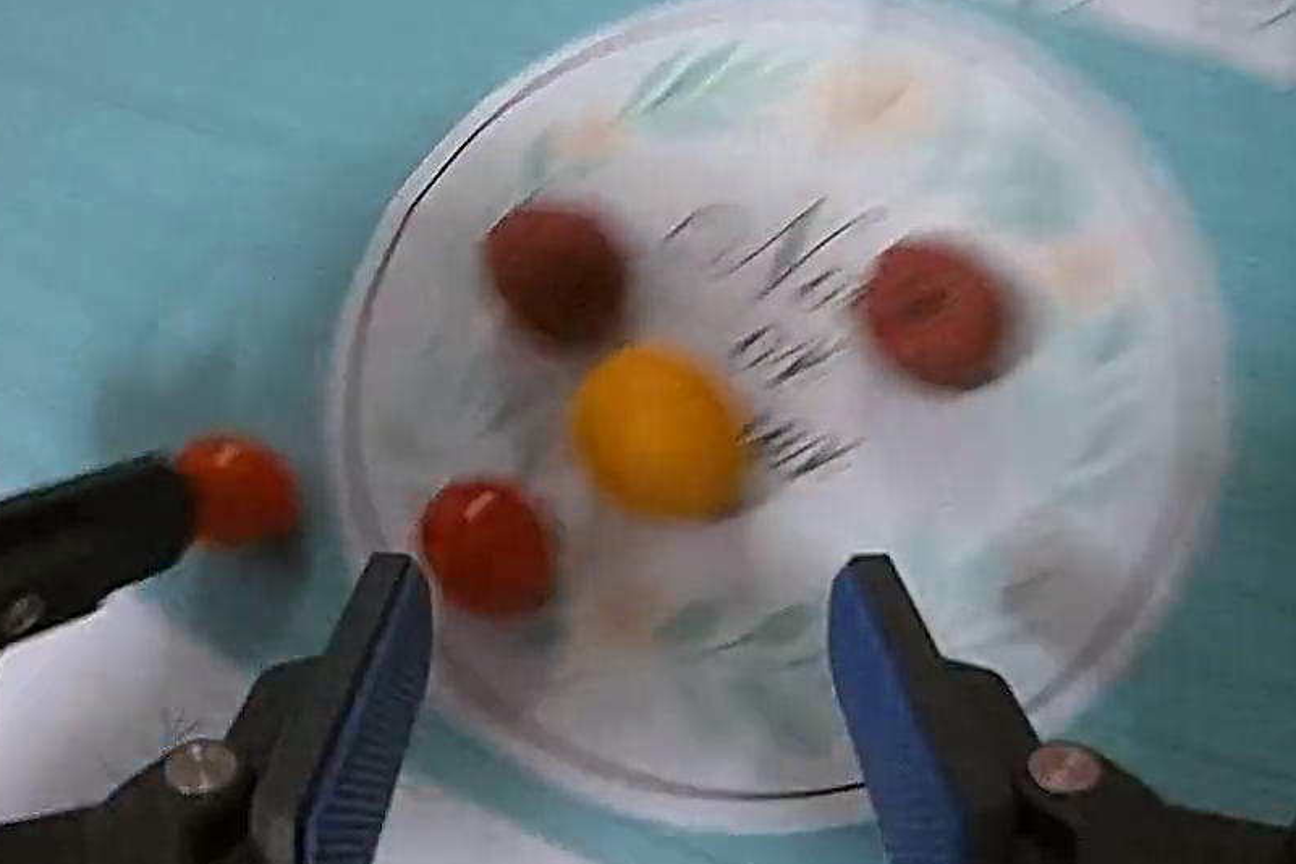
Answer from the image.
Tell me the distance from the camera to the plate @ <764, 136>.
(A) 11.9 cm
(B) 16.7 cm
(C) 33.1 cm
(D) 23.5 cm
D
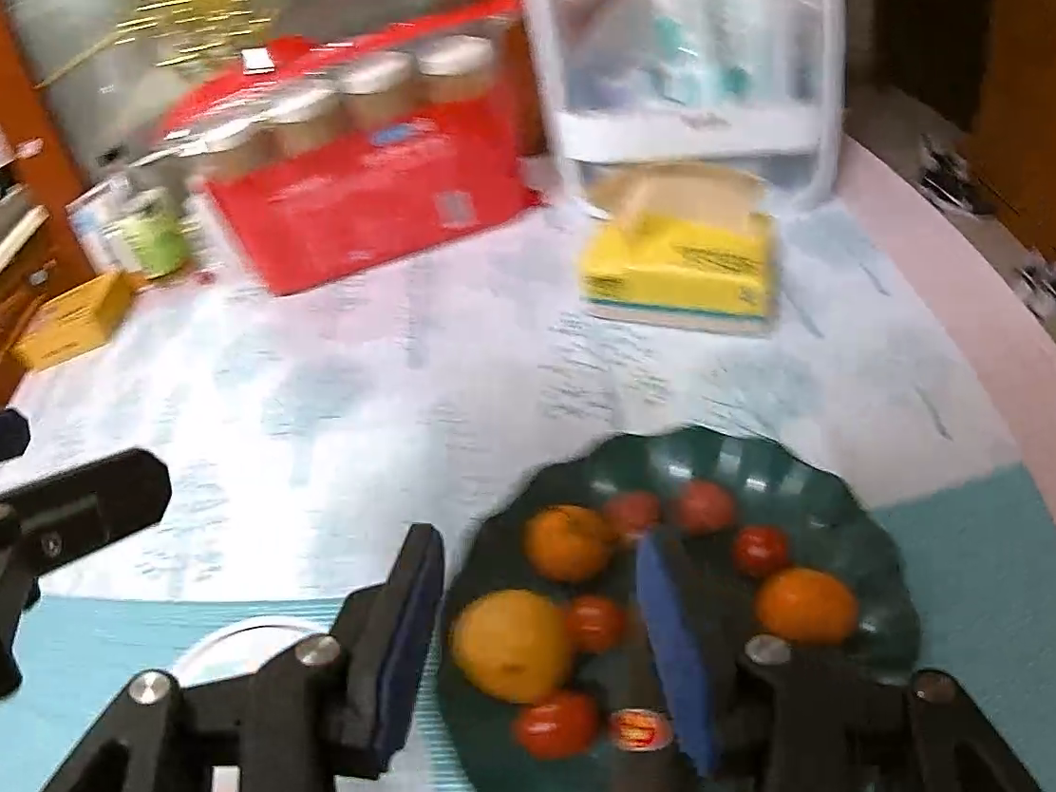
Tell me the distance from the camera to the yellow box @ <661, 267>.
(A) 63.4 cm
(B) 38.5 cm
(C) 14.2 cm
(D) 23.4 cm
B
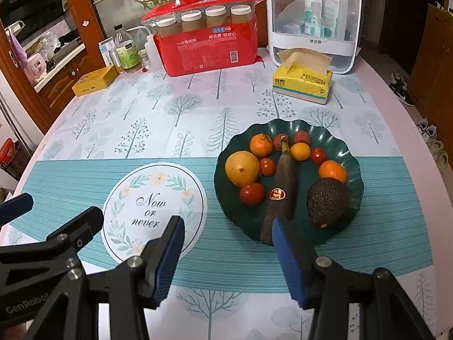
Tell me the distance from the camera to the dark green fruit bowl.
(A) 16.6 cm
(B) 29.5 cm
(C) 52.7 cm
B
